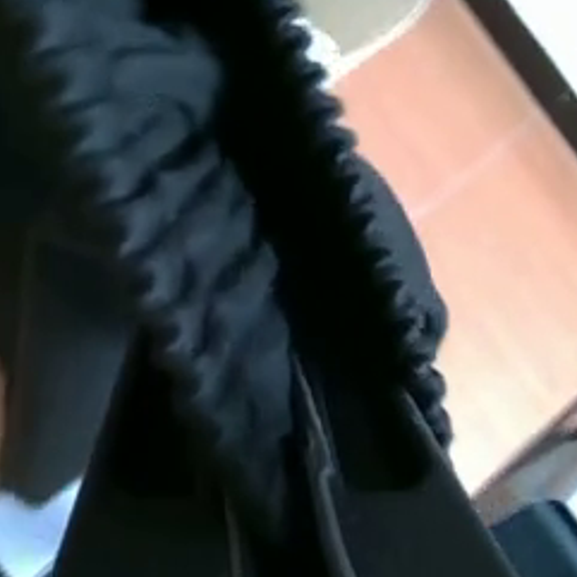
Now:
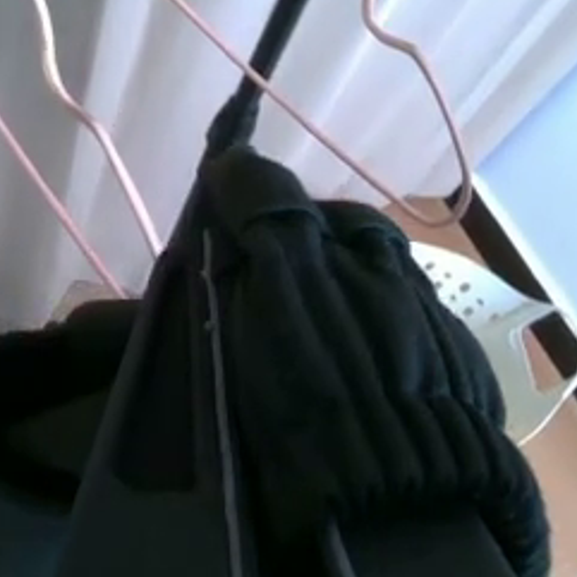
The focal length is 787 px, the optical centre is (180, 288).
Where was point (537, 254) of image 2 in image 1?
out of view
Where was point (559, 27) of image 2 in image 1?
out of view
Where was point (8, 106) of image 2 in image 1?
out of view
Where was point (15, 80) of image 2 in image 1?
out of view
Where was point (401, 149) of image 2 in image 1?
out of view
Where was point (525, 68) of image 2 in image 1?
out of view
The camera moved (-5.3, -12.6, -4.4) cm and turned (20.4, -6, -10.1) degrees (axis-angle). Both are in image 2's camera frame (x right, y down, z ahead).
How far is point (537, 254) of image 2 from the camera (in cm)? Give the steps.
Match in image 1: out of view, so can't triangulate
Estimated depth ≈ 160.9 cm
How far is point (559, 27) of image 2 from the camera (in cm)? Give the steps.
Match in image 1: out of view, so can't triangulate
Estimated depth ≈ 128.8 cm
